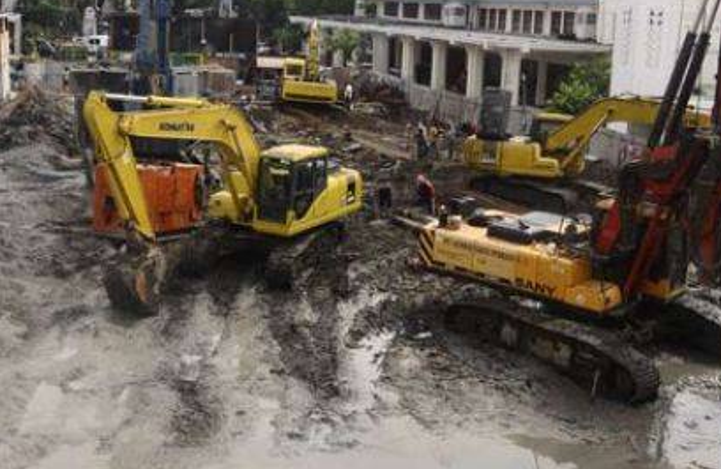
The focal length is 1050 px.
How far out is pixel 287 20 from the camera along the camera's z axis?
64422 mm

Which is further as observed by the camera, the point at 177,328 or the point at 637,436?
the point at 177,328

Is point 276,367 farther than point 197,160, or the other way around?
point 197,160

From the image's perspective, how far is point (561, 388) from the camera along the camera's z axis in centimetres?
1324

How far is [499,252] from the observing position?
14.2 metres

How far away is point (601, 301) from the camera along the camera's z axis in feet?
43.7

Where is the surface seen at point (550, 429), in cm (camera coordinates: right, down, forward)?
(218, 223, 1213)

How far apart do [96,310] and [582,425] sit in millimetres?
7042

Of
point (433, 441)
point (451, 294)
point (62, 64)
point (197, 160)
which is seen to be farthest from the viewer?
point (62, 64)

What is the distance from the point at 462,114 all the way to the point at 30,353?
80.2 feet

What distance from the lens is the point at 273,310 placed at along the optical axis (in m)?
15.5

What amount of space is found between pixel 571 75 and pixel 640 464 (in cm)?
2317

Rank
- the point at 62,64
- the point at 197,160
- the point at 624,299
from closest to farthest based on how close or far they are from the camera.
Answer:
1. the point at 624,299
2. the point at 197,160
3. the point at 62,64

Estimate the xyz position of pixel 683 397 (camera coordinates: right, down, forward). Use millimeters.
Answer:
(4049, 2037, 13269)

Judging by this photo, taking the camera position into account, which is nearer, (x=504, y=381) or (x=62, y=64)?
(x=504, y=381)

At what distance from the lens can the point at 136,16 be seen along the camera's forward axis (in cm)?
4424

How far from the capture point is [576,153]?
21.8 meters

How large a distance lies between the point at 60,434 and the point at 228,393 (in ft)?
6.88

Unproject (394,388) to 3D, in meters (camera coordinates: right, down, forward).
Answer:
(0.42, 1.89, 12.94)

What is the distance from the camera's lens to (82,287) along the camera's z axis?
53.2ft

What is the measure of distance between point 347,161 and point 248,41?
2829cm

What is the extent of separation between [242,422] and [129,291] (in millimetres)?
3664

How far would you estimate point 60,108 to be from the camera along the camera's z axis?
1287 inches
